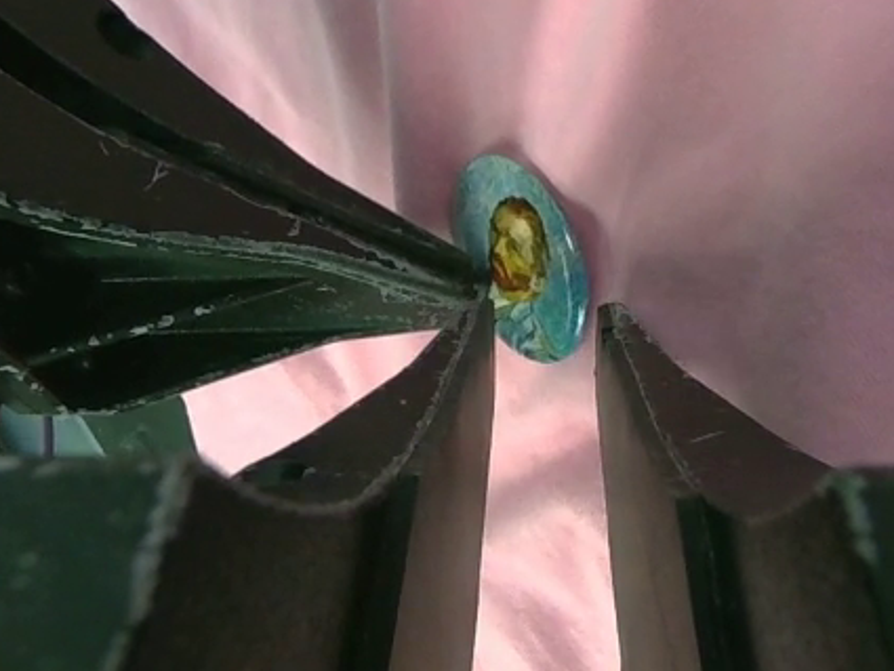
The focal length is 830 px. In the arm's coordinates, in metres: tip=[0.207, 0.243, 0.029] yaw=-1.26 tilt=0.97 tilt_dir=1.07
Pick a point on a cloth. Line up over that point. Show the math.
Cloth: pixel (831, 5)
Going straight down, the gripper lands at: (564, 311)
Gap right in the picture ≈ 0.047 m
Gap up in the picture ≈ 0.055 m
Picture right, in the arm's axes = (cos(yaw), sin(yaw)) = (cos(-1.26), sin(-1.26)) = (0.306, -0.952)
Picture up, in the arm's axes = (-sin(yaw), cos(yaw)) = (0.952, 0.306)
Move = gap right × picture right + gap up × picture up = 0.047 × (0.306, -0.952) + 0.055 × (0.952, 0.306) = (0.067, -0.028) m
Goal = tip + move = (0.207, 0.243) + (0.067, -0.028) = (0.274, 0.215) m
Distance to move = √(0.067² + (-0.028)²) = 0.073 m
Lined up before the move (within 0.02 m)? 0.073 ≥ 0.02, so no
